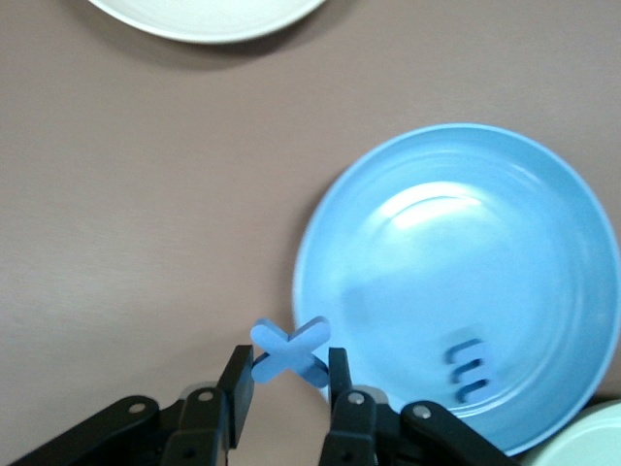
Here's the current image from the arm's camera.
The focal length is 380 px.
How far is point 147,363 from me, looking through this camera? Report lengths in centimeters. Its depth is about 22.8 cm.
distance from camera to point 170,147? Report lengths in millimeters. Estimated at 230 mm.
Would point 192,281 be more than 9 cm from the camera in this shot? yes
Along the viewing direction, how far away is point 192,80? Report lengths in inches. Looks like 9.1 in.
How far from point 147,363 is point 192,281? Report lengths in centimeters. It comes to 5.7 cm.
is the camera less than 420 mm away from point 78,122 yes
